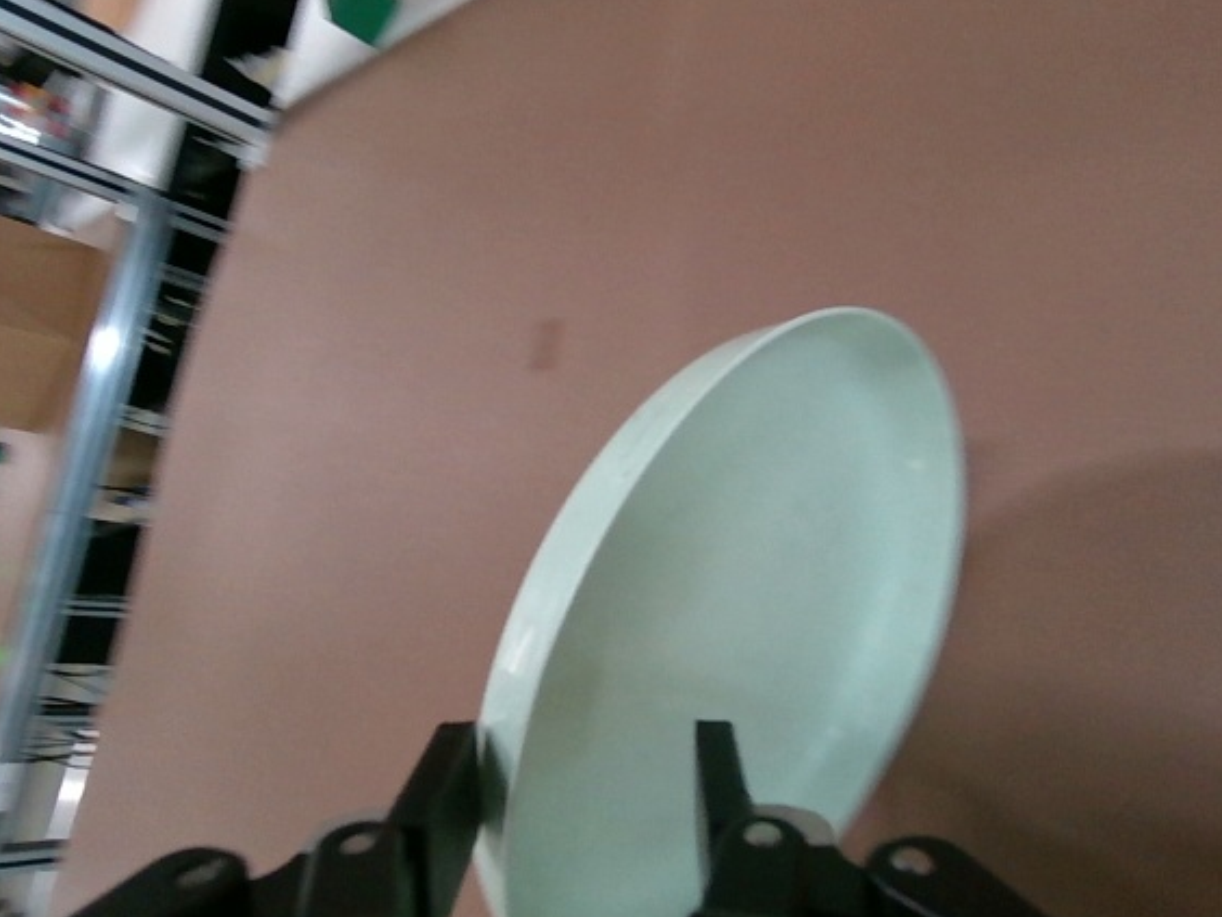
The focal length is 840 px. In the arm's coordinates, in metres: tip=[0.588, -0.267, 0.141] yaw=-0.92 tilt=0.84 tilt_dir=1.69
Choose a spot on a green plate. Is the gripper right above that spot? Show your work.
Green plate: at (765, 571)
Where the gripper would land: (883, 740)
Error right in the image ~ 0.000 m
Error up in the image ~ 0.044 m
Image right, in the arm's axes = (cos(yaw), sin(yaw)) = (cos(-0.92), sin(-0.92)) = (0.606, -0.796)
Image up, in the arm's axes = (-sin(yaw), cos(yaw)) = (0.796, 0.606)
Move = error right * image right + error up * image up = 0.000 * (0.606, -0.796) + 0.044 * (0.796, 0.606) = (0.035, 0.027) m
Target = tip + move = (0.588, -0.267) + (0.035, 0.027) = (0.623, -0.240) m
Length of the move = sqrt(0.035**2 + 0.027**2) = 0.044 m
Lined up (within 0.02 m)? 0.044 >= 0.02, so no
